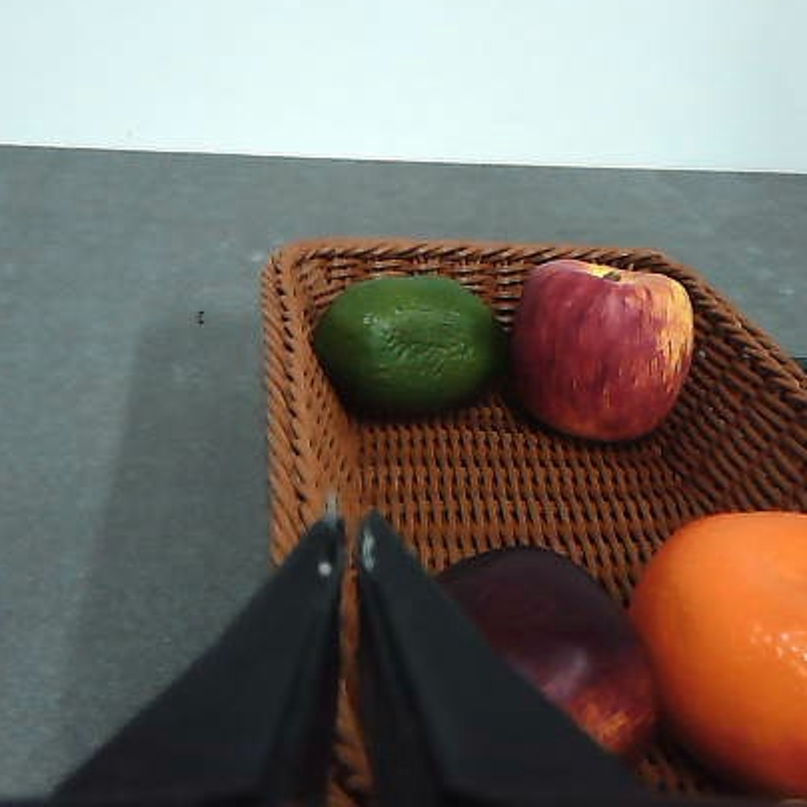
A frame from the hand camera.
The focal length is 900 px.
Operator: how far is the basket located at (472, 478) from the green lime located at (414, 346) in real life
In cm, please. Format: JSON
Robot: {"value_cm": 5.6}
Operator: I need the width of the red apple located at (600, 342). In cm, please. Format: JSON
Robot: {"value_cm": 6.8}
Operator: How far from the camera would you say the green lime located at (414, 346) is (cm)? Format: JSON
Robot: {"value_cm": 35.5}
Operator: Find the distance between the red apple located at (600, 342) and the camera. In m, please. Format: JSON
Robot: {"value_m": 0.341}
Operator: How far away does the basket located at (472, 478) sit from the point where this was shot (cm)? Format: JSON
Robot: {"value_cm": 34.9}
